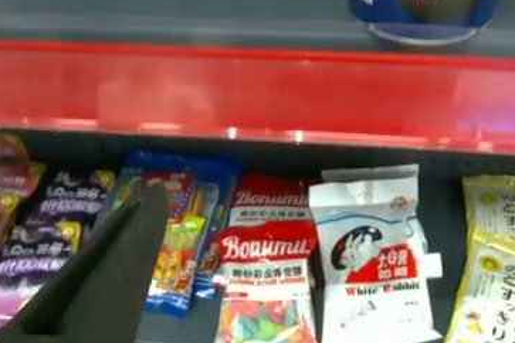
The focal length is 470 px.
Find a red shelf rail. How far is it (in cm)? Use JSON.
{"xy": [372, 99], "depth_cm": 20.7}
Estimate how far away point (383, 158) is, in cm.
66.4
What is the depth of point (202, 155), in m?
0.69
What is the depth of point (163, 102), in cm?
21.6
